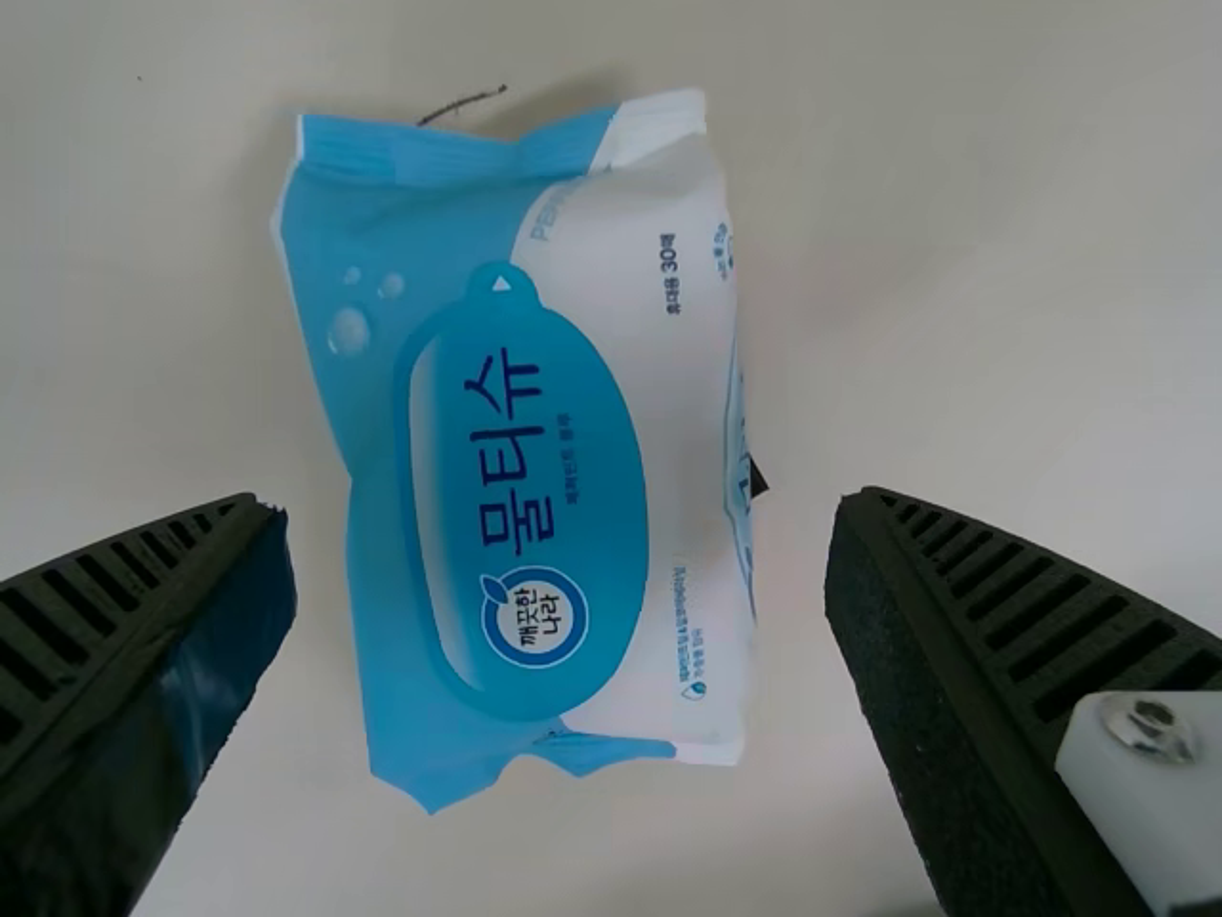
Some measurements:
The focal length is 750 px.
<question>Determine whether the wet wipes pack at pixel <516, 306> is narrower than 0.2m.</question>
<answer>yes</answer>
<question>How big is the wet wipes pack at pixel <516, 306> along its longest side (m)?</question>
<answer>around 0.136m</answer>
<question>Estimate depth: the wet wipes pack at pixel <516, 306>. Use m.</question>
<answer>around 0.124m</answer>
